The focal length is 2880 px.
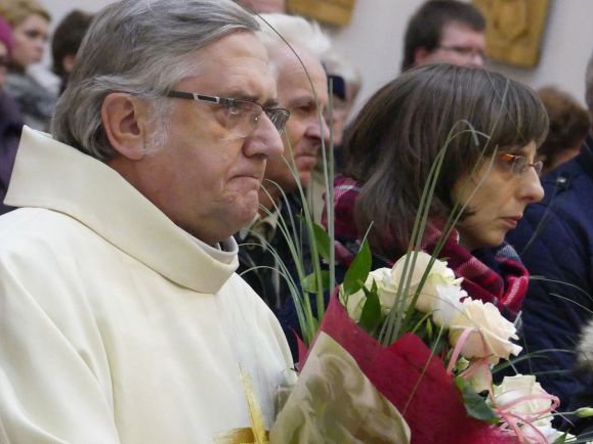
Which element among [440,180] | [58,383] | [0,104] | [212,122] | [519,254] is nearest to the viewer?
[58,383]

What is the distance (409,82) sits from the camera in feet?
23.9

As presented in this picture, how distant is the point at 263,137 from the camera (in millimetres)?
5777

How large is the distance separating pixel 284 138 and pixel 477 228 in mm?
898

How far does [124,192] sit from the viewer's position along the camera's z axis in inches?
216

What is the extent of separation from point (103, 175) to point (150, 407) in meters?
0.55

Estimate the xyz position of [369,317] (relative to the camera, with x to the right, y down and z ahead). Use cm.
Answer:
(13, 17, 524)

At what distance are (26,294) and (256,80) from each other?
1.07m

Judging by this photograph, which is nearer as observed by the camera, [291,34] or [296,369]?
[296,369]

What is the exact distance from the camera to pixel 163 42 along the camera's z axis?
5.63 meters

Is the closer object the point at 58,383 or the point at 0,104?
the point at 58,383

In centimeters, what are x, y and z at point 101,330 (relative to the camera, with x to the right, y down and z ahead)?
(-34, 19, 510)

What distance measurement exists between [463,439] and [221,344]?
65 centimetres

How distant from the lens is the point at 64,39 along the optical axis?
39.3 ft

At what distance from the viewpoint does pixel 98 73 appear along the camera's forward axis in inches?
226

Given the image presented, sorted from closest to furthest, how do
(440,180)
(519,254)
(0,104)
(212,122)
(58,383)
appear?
(58,383)
(212,122)
(440,180)
(519,254)
(0,104)

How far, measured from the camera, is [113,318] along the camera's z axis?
515 centimetres

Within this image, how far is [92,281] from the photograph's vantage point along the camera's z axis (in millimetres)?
5214

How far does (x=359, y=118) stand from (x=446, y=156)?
444mm

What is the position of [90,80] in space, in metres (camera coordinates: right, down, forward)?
(-0.41, -0.28, 5.74)

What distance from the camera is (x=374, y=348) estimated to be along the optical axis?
16.7ft

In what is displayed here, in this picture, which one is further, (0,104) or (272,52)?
(0,104)

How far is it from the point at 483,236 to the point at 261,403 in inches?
65.8
